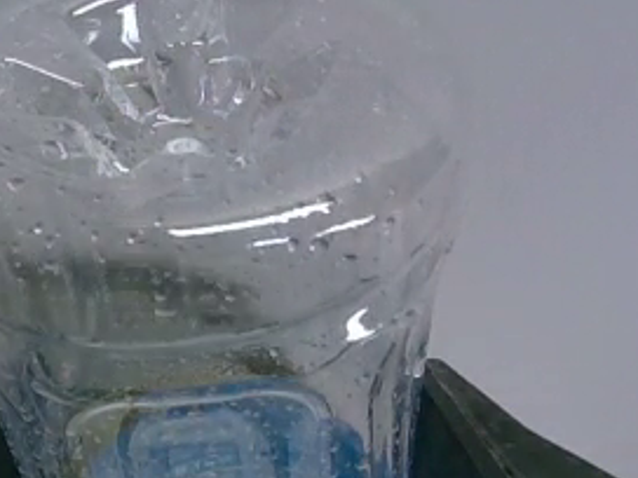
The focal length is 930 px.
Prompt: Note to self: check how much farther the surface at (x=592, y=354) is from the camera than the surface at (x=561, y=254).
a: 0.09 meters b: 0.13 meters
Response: a

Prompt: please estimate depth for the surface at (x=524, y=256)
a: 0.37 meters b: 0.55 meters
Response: b

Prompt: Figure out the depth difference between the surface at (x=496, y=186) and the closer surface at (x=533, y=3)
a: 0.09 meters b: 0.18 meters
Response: a

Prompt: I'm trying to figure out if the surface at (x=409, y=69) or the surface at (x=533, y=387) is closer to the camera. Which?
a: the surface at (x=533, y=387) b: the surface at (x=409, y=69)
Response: b

